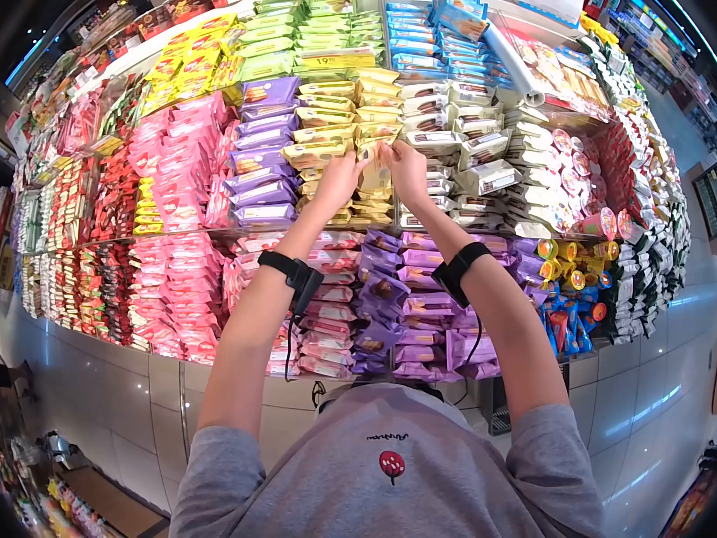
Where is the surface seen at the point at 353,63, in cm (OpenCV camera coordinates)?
(-1.0, -40.2, 43.0)

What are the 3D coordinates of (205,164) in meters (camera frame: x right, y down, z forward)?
(-0.305, -0.210, 0.463)

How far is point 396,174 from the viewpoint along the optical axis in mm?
389

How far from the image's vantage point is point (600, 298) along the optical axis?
516 mm

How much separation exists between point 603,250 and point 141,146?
3.632ft

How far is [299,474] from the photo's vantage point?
178 mm

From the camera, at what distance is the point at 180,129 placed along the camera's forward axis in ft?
1.451

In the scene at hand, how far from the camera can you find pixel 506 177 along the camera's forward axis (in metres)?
0.433

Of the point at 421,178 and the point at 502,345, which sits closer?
the point at 502,345

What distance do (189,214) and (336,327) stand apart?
1.213 feet

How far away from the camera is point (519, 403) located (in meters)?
0.203

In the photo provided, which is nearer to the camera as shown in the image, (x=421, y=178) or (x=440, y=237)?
(x=440, y=237)

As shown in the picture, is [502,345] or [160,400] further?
[160,400]

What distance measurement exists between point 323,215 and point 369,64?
1.091 feet

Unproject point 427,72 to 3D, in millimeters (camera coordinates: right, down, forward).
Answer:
(134, -381, 425)

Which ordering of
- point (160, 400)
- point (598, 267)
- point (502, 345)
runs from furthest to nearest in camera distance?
point (160, 400)
point (598, 267)
point (502, 345)

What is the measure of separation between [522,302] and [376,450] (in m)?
0.205

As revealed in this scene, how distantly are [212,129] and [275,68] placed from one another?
17.7 cm

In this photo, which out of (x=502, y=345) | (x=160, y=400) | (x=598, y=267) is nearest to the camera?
(x=502, y=345)

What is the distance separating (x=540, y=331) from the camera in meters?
0.235

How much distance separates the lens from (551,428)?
15.7 centimetres

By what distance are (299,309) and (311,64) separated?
0.470 metres

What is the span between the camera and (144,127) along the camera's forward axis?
0.432 metres
